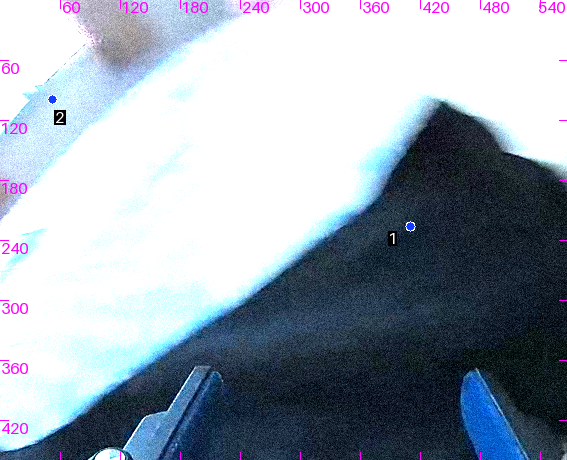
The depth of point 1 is 16.9 centimeters.
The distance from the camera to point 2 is 211.7 centimeters.
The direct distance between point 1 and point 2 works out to 249.6 centimeters.
